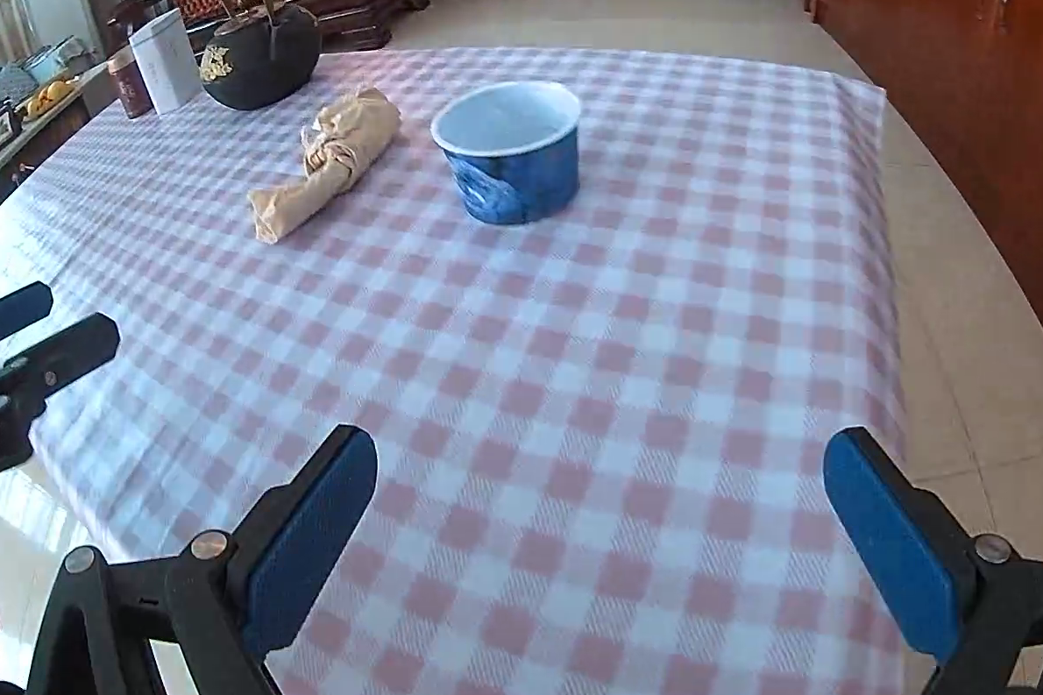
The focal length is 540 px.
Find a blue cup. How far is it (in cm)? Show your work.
Position in the image: (502, 182)
Edge pixels: (444, 152), (577, 152)
Apparent size = 577 - 444 = 133 px
Real size ≈ 6.8 cm
Depth = focal length * real size / apparent size = 540 * 6.8 / 133 = 27.6 cm
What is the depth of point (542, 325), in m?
0.24
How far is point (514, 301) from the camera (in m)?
0.25
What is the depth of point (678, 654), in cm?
13.4
